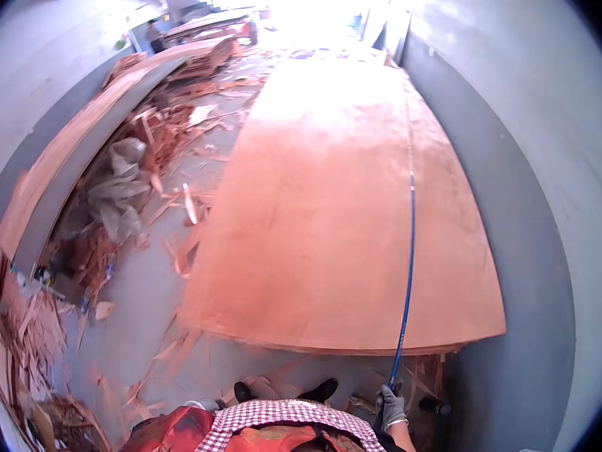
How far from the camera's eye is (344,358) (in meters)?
1.161

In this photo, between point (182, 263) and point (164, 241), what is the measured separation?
0.330 metres

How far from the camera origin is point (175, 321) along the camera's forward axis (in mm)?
1212

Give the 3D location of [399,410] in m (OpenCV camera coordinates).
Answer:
(0.256, 0.465, 0.411)

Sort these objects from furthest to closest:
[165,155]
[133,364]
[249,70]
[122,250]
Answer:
[249,70], [165,155], [122,250], [133,364]

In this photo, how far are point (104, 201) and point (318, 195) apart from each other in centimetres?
186.5

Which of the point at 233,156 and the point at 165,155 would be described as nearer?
the point at 233,156

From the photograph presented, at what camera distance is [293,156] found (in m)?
1.127

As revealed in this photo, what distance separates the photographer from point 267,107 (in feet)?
4.515

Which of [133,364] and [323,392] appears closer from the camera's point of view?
[323,392]

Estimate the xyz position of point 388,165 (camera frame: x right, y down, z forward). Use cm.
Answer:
(44.6, -30.8, 109.5)

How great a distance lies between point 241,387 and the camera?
1.071m

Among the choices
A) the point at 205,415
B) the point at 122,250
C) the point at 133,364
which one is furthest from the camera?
the point at 122,250

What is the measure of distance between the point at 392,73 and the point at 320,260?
7.262ft

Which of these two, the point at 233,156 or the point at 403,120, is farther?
the point at 403,120

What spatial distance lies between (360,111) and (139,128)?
80.83 inches

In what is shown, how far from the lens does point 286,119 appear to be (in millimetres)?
1309

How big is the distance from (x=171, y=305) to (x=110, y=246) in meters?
0.929

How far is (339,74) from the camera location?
1.805 meters

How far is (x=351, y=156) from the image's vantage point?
1.128 metres

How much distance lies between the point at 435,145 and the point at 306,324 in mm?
1244

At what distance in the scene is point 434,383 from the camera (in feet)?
3.321

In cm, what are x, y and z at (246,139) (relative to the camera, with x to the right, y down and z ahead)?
(-29.9, -48.2, 121.3)
